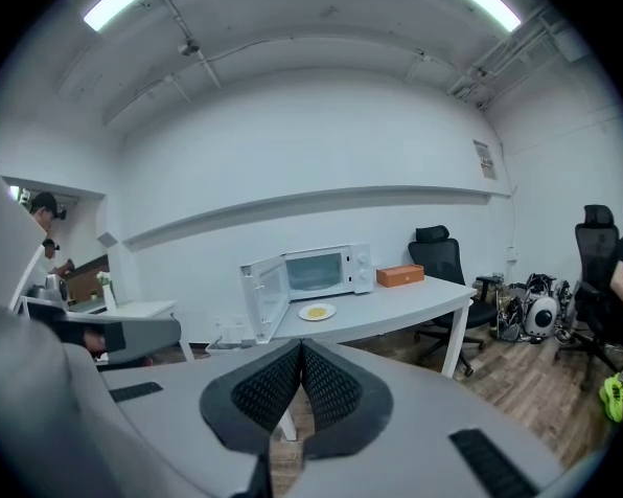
**Question:** Is pixel (285, 353) in excess of 20 centimeters from the lens?
A. Yes B. No
**Answer:** B

**Question:** Guess how far pixel (277, 322) is from the lens.
A. 81.2 centimeters B. 53.6 centimeters C. 35.4 centimeters
**Answer:** B

**Question:** Tell me the distance from the viewpoint to pixel (433, 334).
A. 111.2 centimeters B. 67.5 centimeters C. 40.9 centimeters D. 183.4 centimeters
**Answer:** A

**Question:** Determine the distance from pixel (194, 307) to pixel (285, 353).
A. 196.3 centimeters B. 104.5 centimeters
**Answer:** A

**Question:** As seen in the photo, which lies farther from the camera: pixel (378, 389) or pixel (422, 289)?
A. pixel (422, 289) B. pixel (378, 389)
**Answer:** A

**Question:** Give me the depth of pixel (194, 307).
A. 145.0 centimeters B. 94.8 centimeters
**Answer:** A

